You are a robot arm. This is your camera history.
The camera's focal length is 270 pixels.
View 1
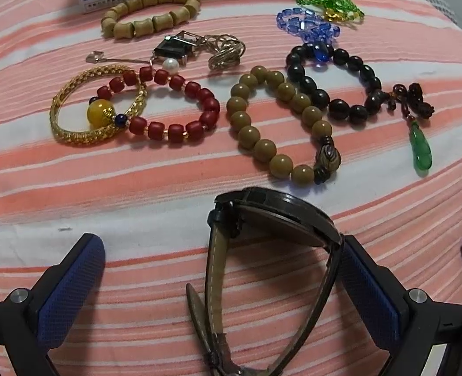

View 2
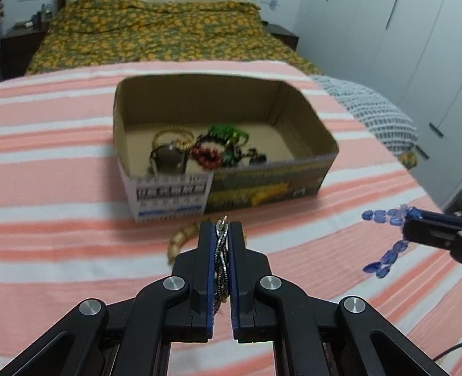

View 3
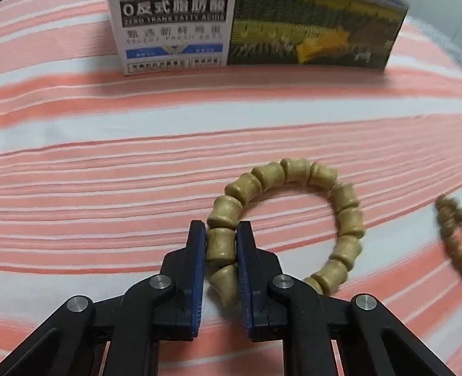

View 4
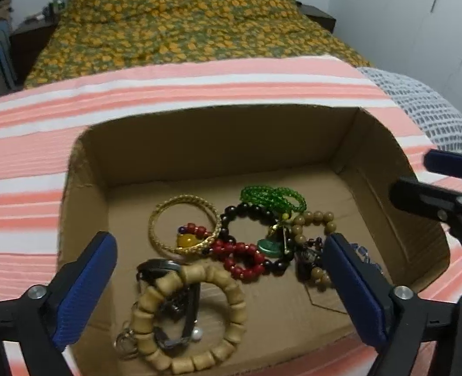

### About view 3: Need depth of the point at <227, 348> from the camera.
11 centimetres

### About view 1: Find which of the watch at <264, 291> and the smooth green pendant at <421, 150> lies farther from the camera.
the smooth green pendant

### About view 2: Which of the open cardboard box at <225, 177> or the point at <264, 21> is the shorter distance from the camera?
the open cardboard box at <225, 177>

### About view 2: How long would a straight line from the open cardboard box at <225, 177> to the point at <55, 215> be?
22 centimetres

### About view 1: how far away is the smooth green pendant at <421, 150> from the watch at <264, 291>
13 centimetres

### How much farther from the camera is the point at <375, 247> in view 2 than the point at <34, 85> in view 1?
20 centimetres

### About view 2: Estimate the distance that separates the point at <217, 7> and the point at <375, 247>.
220 centimetres

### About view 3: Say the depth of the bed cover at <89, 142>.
15 centimetres

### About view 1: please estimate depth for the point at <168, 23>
19 centimetres

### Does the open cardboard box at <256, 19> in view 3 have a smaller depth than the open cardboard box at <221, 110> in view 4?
yes

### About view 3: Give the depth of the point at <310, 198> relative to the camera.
15 centimetres

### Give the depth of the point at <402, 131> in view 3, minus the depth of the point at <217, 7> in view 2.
-167 centimetres

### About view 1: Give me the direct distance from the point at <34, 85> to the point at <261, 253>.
20 centimetres

